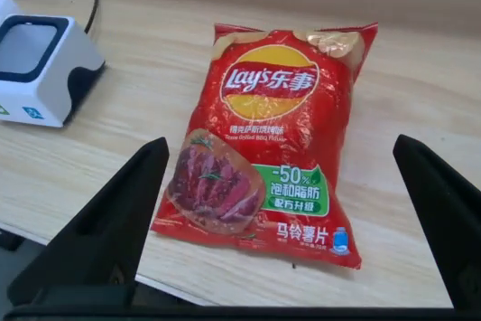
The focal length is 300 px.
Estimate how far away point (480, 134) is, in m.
0.307
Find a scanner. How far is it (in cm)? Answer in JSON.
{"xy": [29, 58], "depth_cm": 32.9}
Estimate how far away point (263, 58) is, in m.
0.271
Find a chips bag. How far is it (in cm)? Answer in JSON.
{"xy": [272, 139], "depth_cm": 23.6}
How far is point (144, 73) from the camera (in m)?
0.391
